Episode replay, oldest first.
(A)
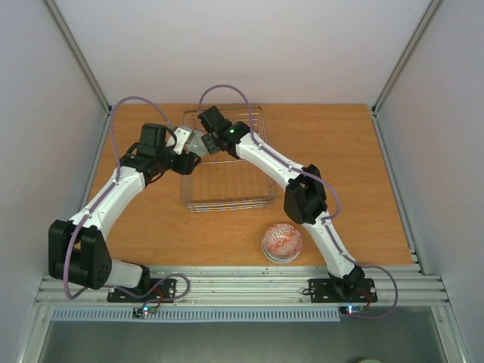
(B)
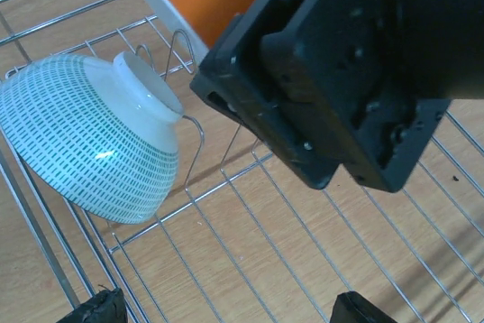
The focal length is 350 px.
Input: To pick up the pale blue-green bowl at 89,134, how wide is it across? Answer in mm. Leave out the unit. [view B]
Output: 96
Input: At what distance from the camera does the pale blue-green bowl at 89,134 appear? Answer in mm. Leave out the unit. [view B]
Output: 165
